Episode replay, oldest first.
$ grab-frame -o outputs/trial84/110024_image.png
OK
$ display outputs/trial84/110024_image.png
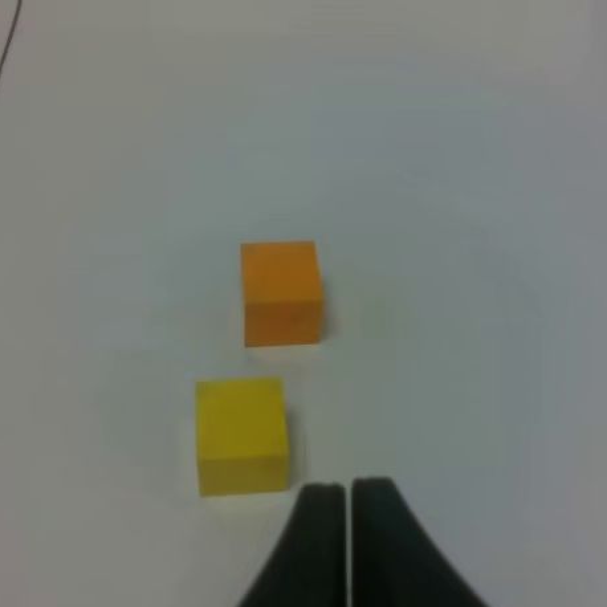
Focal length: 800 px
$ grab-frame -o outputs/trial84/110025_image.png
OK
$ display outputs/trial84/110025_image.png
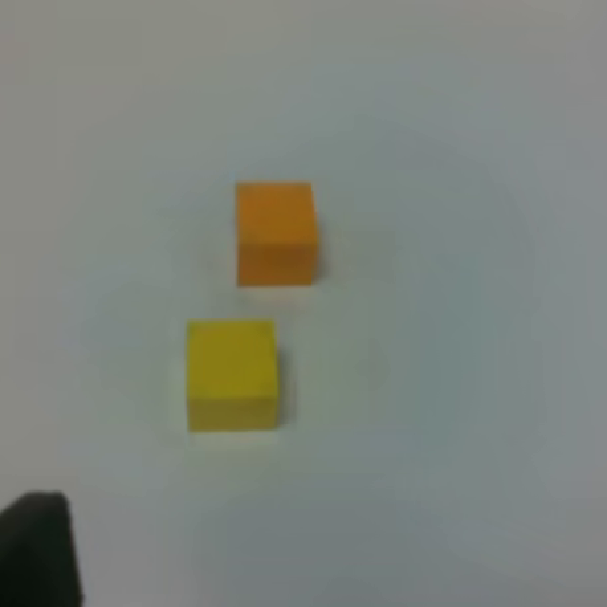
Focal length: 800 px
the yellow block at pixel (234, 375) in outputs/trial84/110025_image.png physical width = 41 millimetres.
